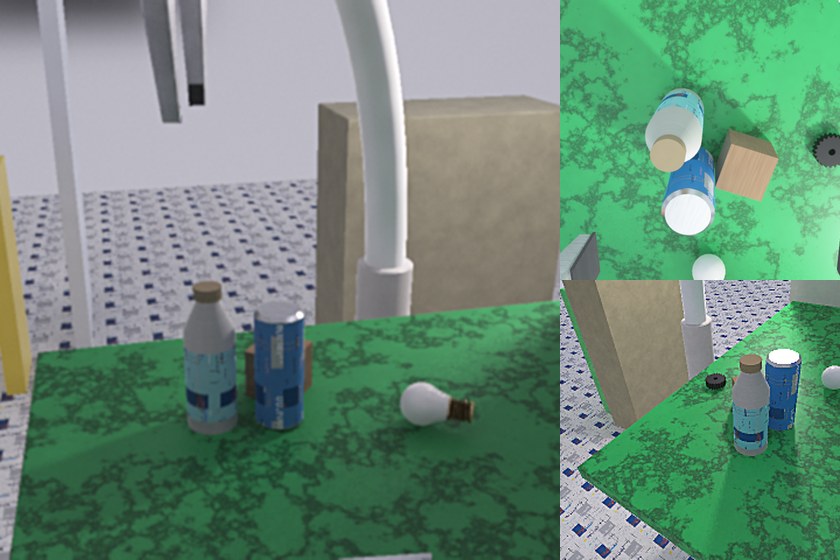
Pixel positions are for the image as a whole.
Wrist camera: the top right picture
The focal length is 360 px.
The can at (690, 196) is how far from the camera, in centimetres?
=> 35.2 centimetres
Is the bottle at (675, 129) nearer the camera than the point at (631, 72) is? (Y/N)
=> Y
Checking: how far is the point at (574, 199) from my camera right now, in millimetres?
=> 508 millimetres
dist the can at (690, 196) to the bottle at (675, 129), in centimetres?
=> 6.9 centimetres
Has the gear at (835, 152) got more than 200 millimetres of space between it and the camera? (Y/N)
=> Y
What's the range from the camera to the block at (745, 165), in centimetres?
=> 42.2 centimetres
